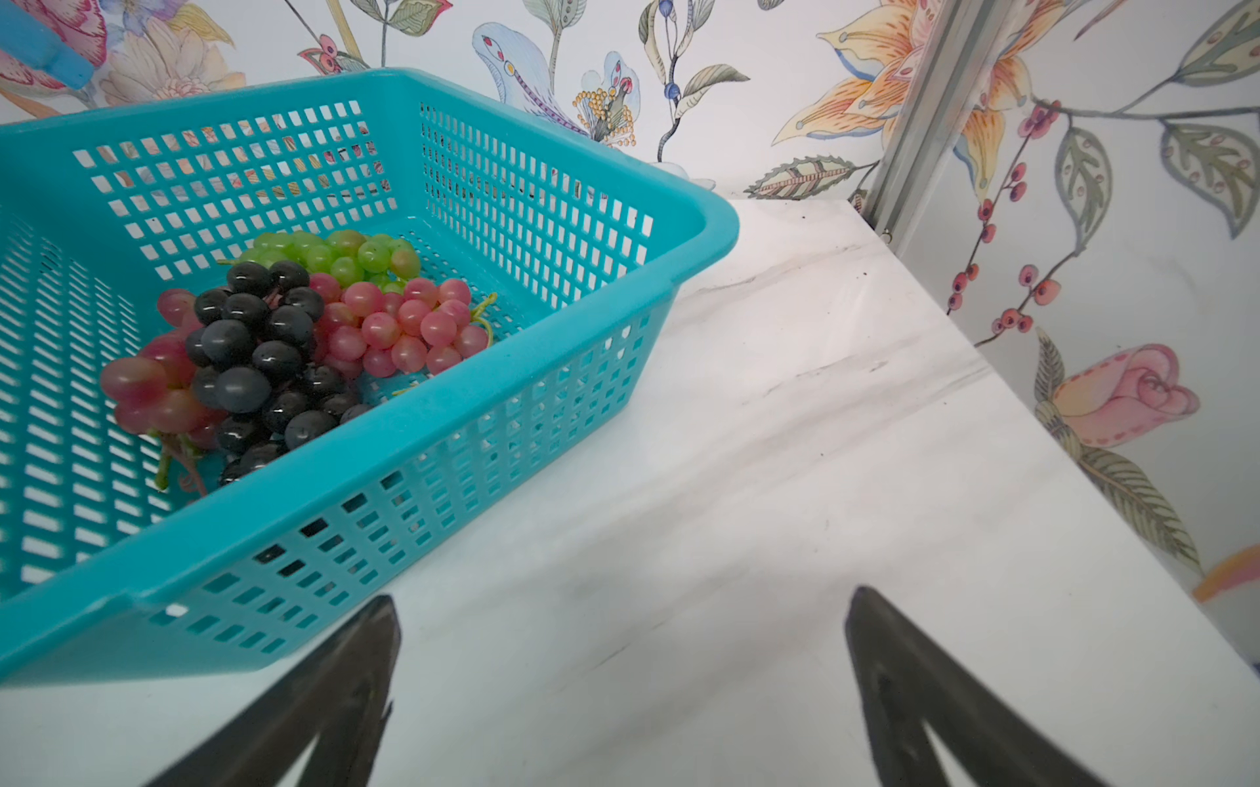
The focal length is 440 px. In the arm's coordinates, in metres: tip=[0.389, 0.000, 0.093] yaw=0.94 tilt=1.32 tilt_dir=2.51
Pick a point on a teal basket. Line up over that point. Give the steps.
Teal basket: at (709, 225)
Spot straight below the gripper: (615, 734)
Offset right in the picture ≈ 0.035 m
Offset up in the picture ≈ 0.135 m
Picture right, in the arm's axes = (cos(yaw), sin(yaw)) = (cos(0.94), sin(0.94)) = (0.590, 0.808)
Picture up, in the arm's axes = (-sin(yaw), cos(yaw)) = (-0.808, 0.590)
Move = offset right × picture right + offset up × picture up = 0.035 × (0.590, 0.808) + 0.135 × (-0.808, 0.590) = (-0.088, 0.108) m
Target = tip + move = (0.389, 0.000) + (-0.088, 0.108) = (0.301, 0.108) m
Length of the move = √((-0.088)² + 0.108²) = 0.139 m
Lined up to begin with (within 0.02 m)? 0.139 ≥ 0.02, so no
